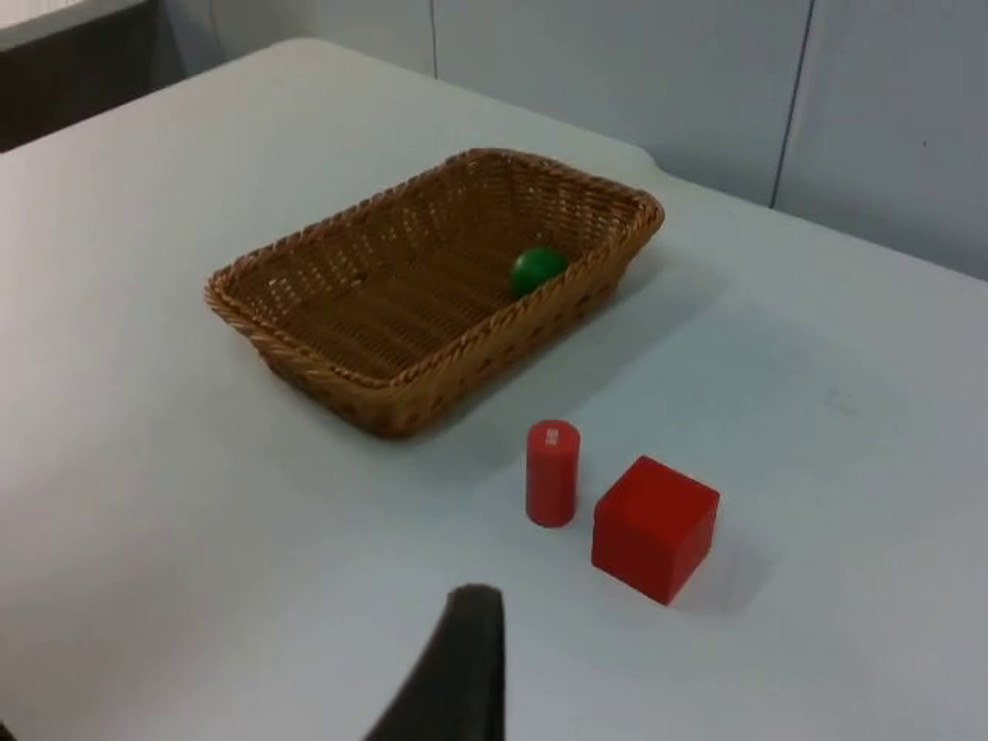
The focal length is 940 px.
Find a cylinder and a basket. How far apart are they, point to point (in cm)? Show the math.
Cylinder: pixel (551, 474), depth ≈ 51.0 cm
Basket: pixel (388, 388), depth ≈ 53.4 cm
Offset across the image ≈ 10.3 cm
Depth offset = 53.4 − 51.0 = 2.4 cm
Total distance = √(offset across the image² + depth offset²) = √(10.3² + 2.4²) = 10.6 cm
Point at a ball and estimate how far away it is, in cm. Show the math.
Position in the image: (536, 274)
Opposite edges: (509, 284), (558, 252)
Apparent size = √((558 − 509)² + (284 − 252)²) = 59 px
True size ≈ 4.1 cm
Depth = focal length × true size ÷ apparent size = 940 × 4.1 ÷ 59 = 65.3 cm
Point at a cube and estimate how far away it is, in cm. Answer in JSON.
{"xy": [656, 527], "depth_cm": 47.4}
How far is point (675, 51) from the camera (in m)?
0.824
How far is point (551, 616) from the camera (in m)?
0.494
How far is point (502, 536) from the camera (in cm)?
53.6
